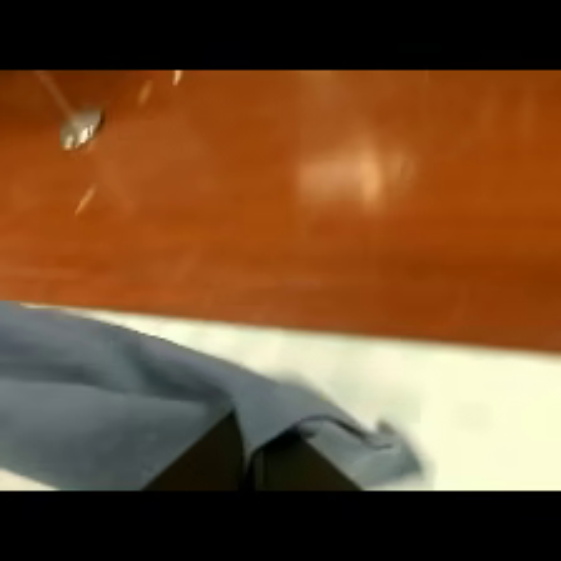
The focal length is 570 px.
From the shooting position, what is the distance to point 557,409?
0.598 metres

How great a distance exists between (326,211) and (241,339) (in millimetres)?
227

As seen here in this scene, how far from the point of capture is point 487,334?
2.138 ft

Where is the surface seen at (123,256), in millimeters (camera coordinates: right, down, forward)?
(-196, -90, 942)

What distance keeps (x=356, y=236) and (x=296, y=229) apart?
93mm

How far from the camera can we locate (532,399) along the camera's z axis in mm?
611

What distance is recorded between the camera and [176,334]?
818 millimetres

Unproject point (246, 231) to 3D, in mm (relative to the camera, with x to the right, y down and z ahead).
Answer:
(5, -122, 872)

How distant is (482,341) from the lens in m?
0.651

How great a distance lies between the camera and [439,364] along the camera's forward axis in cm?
66.4

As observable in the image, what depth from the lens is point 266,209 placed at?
0.881 meters

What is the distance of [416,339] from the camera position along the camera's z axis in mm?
681

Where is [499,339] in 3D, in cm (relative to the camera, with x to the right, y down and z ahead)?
(28.7, 3.1, 64.4)

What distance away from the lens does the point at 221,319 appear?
802 millimetres
